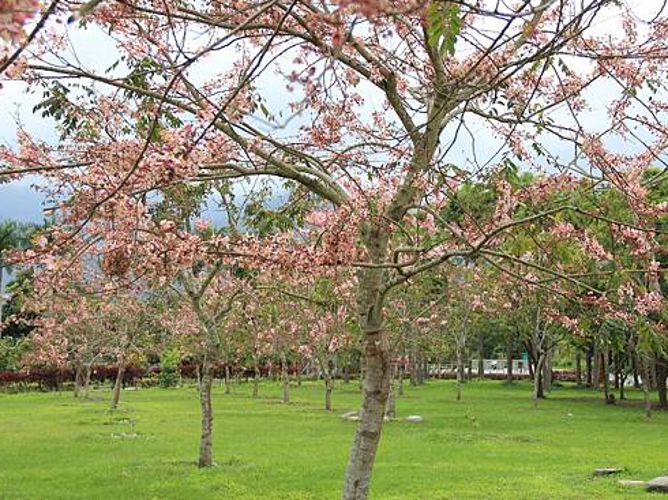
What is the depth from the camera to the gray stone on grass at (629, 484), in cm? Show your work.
Edges: (617, 483), (646, 484)
Actual span parallel to the image plane ≈ 39.9 cm
Span in pixels = √((646 - 617)² + (484 - 483)²) = 29 px
Focal length ≈ 760 px
Distance = focal length × actual span / span in pixels = 760 × 39.9 / 29 = 1045.7 cm
